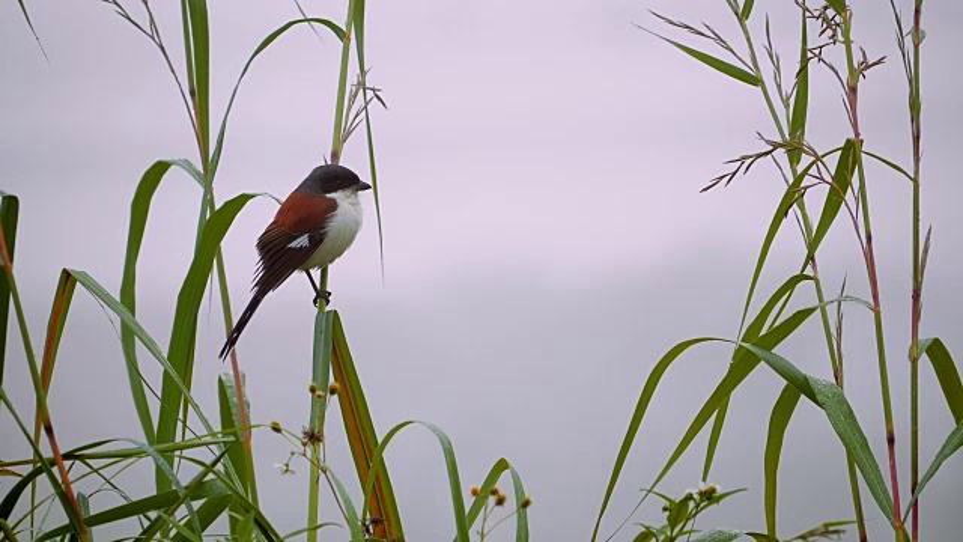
Q1. What gripper opening do I need for the perching bird seen at 306,235, in m?
A1. Something like 0.07 meters.

Q2. How much distance lies between the perching bird seen at 306,235 and the green leaf seen at 190,321, point to point, in m?
A2. Close to 0.34 meters.

Q3. How far is the perching bird seen at 306,235 from where the picture was taken, in m?
A3. About 1.42 meters from the camera.

Q4. How far does the green leaf seen at 190,321 lie from the point of view of this shot, in m?
A4. 1.08 meters, roughly.

